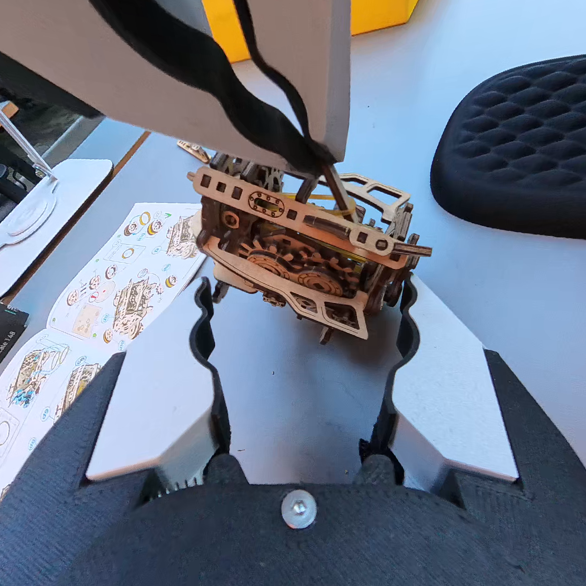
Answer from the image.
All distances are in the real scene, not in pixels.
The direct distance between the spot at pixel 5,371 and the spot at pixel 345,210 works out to 319 millimetres.
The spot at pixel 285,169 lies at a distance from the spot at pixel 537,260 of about 139 millimetres.
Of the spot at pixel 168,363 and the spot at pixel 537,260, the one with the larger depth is the spot at pixel 537,260.
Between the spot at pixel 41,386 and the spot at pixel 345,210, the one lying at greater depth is the spot at pixel 41,386.
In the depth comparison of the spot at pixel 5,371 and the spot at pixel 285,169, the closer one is the spot at pixel 285,169.
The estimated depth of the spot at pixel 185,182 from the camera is 320 millimetres.
